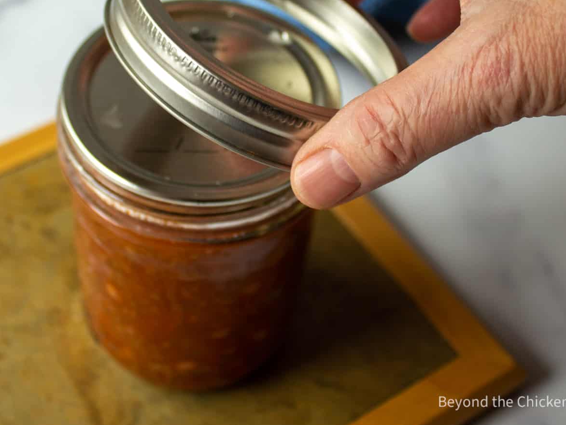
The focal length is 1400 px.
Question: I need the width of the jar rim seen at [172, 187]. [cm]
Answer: 7 cm

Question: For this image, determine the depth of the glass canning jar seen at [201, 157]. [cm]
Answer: 35 cm

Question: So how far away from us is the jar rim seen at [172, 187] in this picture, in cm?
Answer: 34 cm

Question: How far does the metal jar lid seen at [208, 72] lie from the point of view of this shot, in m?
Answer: 0.31 m

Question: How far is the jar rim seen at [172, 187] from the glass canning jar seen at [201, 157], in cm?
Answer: 2 cm

